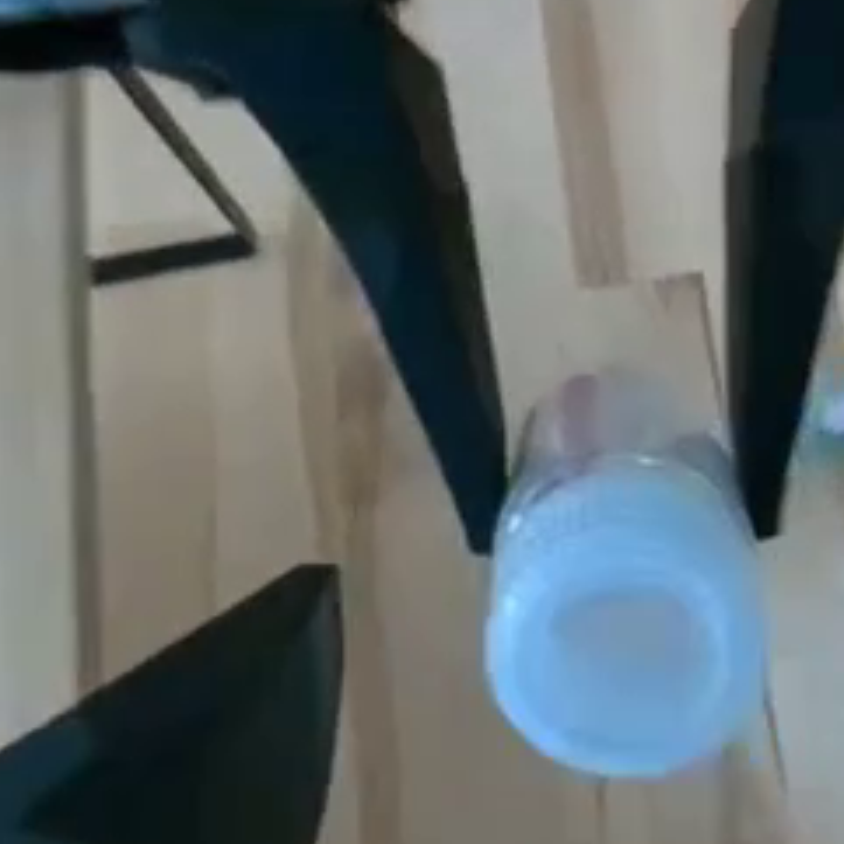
The real-world width of the white cap at pixel (625, 593) is close to 30 mm.
